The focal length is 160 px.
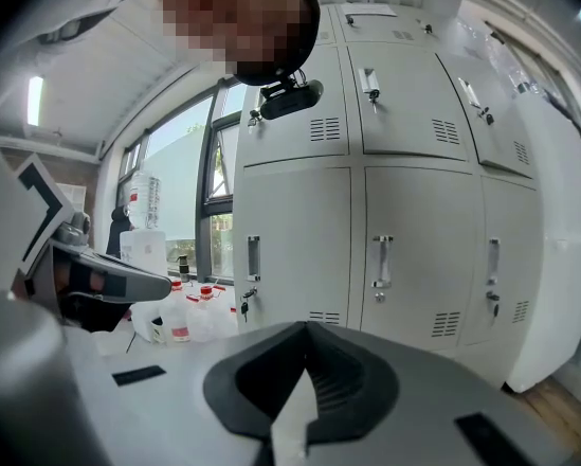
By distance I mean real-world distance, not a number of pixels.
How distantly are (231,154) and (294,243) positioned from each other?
144.7 cm

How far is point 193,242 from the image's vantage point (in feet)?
4.848

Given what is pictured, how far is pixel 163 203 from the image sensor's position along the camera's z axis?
1670 mm

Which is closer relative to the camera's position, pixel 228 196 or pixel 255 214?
pixel 255 214

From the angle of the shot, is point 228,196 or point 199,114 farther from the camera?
point 199,114

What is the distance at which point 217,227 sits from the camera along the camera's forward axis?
1.458 meters

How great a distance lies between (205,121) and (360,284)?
6.857 feet

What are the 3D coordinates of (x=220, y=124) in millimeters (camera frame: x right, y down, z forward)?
(-678, -1036, 1334)

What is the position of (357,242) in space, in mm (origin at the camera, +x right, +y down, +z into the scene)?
(134, 17, 304)

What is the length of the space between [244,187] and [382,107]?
38.4 cm

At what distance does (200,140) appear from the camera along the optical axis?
1.487m

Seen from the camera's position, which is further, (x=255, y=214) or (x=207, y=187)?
(x=207, y=187)

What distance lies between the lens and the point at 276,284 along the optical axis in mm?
353

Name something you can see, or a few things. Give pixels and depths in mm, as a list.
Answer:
- lockers (387, 238): 285 mm

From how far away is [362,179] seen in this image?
304 mm

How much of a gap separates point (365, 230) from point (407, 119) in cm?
28.3

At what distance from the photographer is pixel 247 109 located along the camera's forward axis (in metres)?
0.405

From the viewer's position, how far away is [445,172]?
0.803 ft
